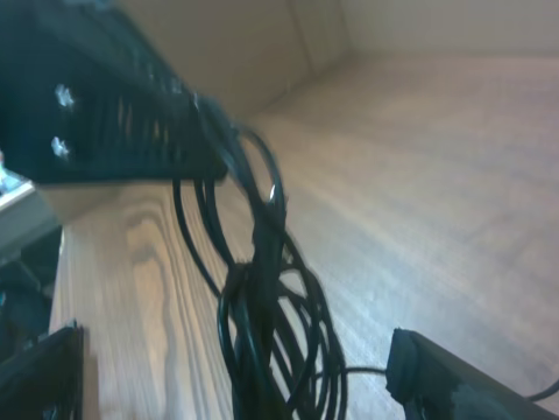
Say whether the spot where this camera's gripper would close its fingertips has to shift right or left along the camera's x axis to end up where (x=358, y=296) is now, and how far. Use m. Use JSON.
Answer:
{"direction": "right", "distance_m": 0.082}

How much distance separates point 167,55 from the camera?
75.0cm

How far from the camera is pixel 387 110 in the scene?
0.622 meters

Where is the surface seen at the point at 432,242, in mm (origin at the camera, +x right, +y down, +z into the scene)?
(145, 31, 378)

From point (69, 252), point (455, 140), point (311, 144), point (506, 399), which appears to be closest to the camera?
point (506, 399)

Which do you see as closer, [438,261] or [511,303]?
[511,303]

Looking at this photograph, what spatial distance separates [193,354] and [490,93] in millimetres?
509

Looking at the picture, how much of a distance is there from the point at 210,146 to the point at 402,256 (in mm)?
286

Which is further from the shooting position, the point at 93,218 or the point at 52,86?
the point at 93,218

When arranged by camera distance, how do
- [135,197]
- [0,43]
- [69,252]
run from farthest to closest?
[135,197]
[69,252]
[0,43]

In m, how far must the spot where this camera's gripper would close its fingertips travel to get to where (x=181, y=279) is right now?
0.407

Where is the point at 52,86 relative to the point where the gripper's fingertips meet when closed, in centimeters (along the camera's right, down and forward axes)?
(-6.6, -7.6, 2.5)

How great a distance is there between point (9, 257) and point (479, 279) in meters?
2.258

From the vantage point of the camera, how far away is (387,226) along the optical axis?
1.365 feet

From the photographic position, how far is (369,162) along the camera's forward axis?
0.524m

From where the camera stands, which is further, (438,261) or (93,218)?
(93,218)

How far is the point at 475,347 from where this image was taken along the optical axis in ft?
0.943

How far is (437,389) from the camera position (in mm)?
78

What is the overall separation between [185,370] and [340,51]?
791 millimetres

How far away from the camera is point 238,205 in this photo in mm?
568

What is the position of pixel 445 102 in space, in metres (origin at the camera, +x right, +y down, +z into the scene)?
(0.238, -0.156, 0.572)

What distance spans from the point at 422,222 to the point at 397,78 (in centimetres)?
38.8

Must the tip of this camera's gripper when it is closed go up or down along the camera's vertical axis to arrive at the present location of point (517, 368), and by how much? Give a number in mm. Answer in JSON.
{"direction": "down", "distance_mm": 71}

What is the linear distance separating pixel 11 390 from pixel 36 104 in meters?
0.098

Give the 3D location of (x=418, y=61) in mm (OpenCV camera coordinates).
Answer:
(253, -273, 719)

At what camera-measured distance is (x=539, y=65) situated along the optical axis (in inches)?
21.66

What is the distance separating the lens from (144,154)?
13.9 cm
